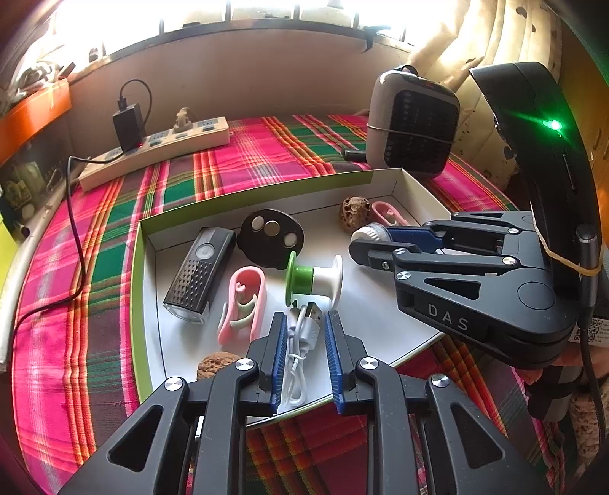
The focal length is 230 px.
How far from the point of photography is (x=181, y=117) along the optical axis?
0.890ft

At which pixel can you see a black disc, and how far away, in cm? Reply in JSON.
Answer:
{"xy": [270, 238], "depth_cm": 15.8}

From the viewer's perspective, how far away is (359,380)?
0.074 metres

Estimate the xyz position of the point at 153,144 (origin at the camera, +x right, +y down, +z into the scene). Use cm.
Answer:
(-21.4, -16.3, 25.2)

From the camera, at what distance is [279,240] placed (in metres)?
0.159

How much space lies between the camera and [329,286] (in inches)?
5.11

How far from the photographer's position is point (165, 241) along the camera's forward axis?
0.163 m

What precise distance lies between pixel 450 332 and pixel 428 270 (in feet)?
0.115

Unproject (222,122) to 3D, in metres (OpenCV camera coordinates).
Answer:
(-0.126, -0.210, 0.299)

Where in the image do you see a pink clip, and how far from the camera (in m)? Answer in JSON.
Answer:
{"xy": [244, 301], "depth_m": 0.134}

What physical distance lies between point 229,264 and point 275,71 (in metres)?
0.438

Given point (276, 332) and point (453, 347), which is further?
point (453, 347)

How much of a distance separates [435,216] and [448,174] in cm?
18.9

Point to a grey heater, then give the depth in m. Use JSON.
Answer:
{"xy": [413, 126], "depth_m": 0.209}

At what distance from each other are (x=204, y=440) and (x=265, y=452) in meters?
0.074

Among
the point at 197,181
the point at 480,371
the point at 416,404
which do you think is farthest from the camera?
the point at 197,181

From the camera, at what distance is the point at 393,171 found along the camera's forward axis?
0.208m

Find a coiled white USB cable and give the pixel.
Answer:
(301, 343)

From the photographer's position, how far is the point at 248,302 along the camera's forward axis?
0.438 feet

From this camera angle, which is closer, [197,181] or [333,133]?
[197,181]

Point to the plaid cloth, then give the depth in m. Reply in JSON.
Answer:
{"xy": [267, 152], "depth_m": 0.286}

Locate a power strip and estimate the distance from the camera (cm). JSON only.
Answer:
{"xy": [160, 149], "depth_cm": 25.6}

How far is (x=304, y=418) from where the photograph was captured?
10.5 cm
